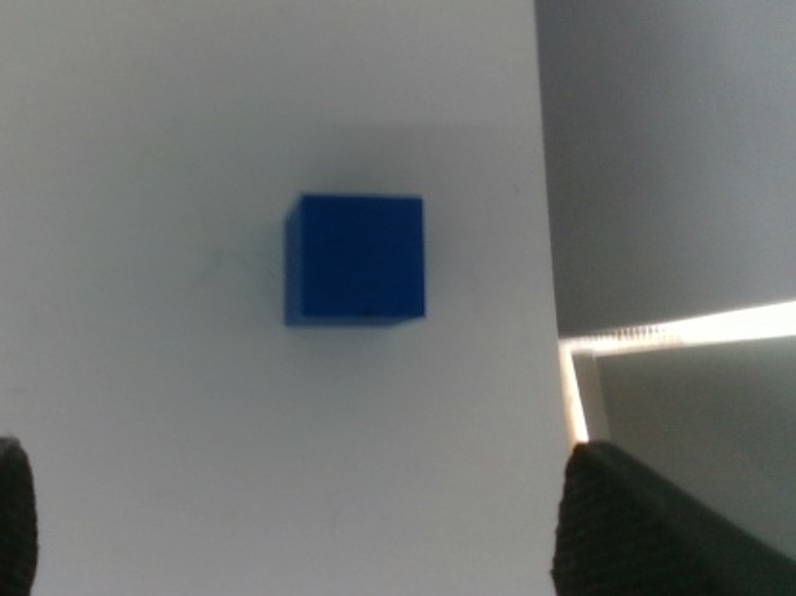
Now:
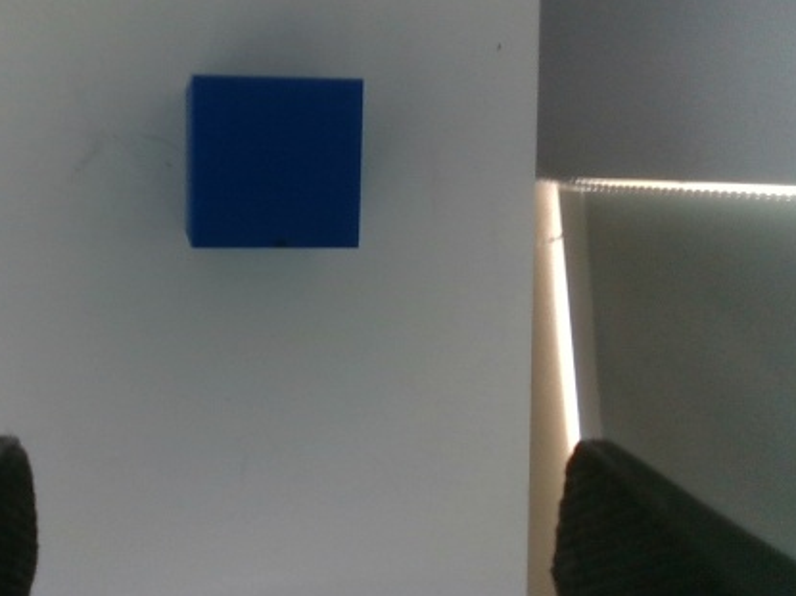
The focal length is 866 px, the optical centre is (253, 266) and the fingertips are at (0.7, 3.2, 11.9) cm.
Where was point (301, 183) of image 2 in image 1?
[381, 267]
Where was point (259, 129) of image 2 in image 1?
[350, 229]
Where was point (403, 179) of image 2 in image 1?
[450, 283]
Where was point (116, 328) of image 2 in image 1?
[227, 399]
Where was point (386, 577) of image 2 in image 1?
out of view
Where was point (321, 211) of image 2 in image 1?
[396, 288]
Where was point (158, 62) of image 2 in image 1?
[263, 199]
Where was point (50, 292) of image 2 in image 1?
[178, 370]
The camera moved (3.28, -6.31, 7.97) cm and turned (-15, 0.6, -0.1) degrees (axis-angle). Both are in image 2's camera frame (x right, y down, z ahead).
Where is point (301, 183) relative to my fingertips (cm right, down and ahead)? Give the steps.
In image 1: (381, 267)
Lens distortion: small
Corrected for the turn = (381, 267) rotated by (15, -0.6, 0.1) degrees = (376, 35)
Parallax in y = 35 − 183 = -148 px
Pixels from centre = 35 − 266 = -231 px
Depth = (focal length × move down − pixels from centre × move ahead) / parallax = (866 × (-6.31) − (-231) × 7.97) / (-148) = (-5464.46 − (-1841.07)) / (-148) = -3623.39 / (-148) = 24.5 cm
Right of the camera = (x − centre x) × depth / focal length = (301 − 253) × 24.5 / 866 = 1.4 cm
Down from the camera = (y − centre y) × depth / focal length = (183 − 266) × 24.5 / 866 = -2.3 cm
Offset = (right, down, depth) − fingertips = (1.4, -2.3, 24.5) − (0.7, 3.2, 11.9) = (0.7, -5.5, 12.6) cm
Between the fingers? no
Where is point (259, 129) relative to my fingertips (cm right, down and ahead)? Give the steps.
In image 1: (350, 229)
Lens distortion: small
Corrected for the turn = (350, 229) rotated by (15, -0.6, 0.1) degrees = (345, -6)
Parallax in y = -6 − 129 = -135 px
Pixels from centre = -6 − 266 = -272 px
Depth = (focal length × move down − pixels from centre × move ahead) / parallax = (866 × (-6.31) − (-272) × 7.97) / (-135) = (-5464.46 − (-2167.84)) / (-135) = -3296.62 / (-135) = 24.4 cm
Right of the camera = (x − centre x) × depth / focal length = (259 − 253) × 24.4 / 866 = 0.2 cm
Down from the camera = (y − centre y) × depth / focal length = (129 − 266) × 24.4 / 866 = -3.9 cm
Offset = (right, down, depth) − fingertips = (0.2, -3.9, 24.4) − (0.7, 3.2, 11.9) = (-0.5, -7.1, 12.5) cm
Between the fingers? no
